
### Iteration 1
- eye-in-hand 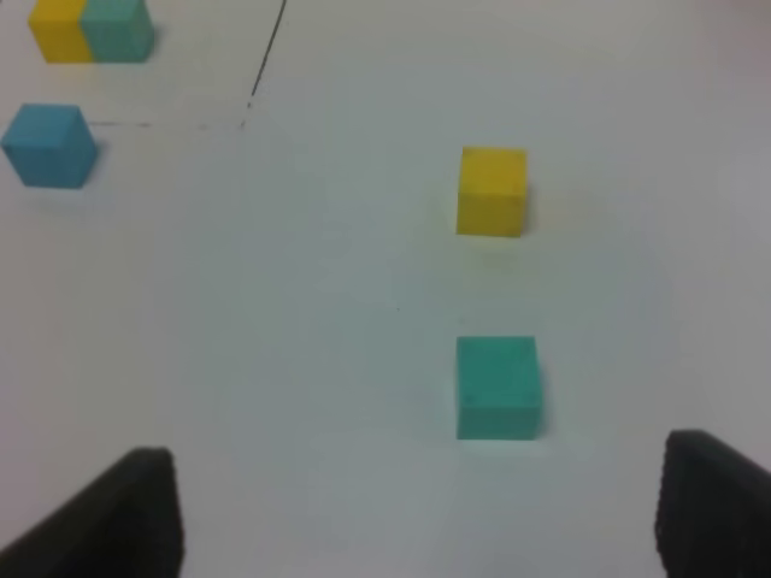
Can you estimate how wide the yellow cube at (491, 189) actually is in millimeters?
40 mm

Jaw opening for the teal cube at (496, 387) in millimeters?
43 mm

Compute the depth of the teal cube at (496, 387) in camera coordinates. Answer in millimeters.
360 mm


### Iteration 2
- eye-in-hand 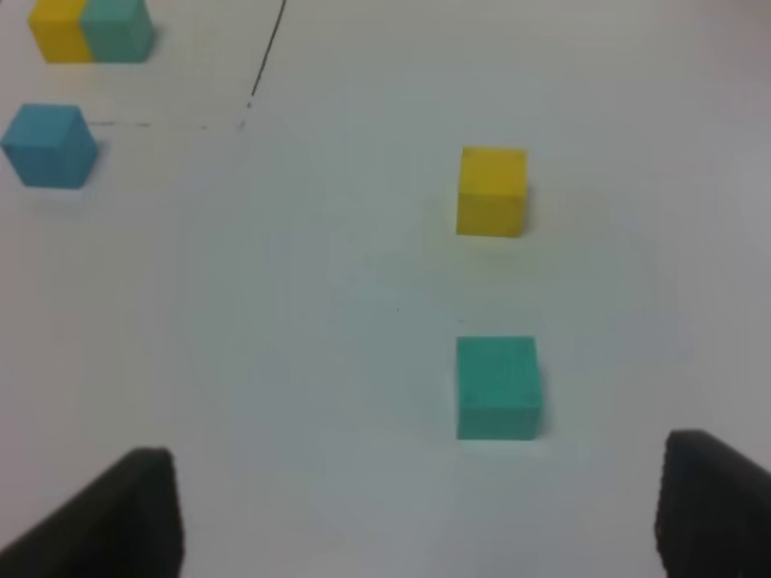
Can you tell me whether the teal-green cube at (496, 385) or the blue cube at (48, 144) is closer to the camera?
the teal-green cube

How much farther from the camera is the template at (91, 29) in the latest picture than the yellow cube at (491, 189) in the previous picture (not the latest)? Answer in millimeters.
136 mm

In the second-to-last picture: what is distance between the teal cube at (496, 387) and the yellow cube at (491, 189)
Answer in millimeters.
135 mm

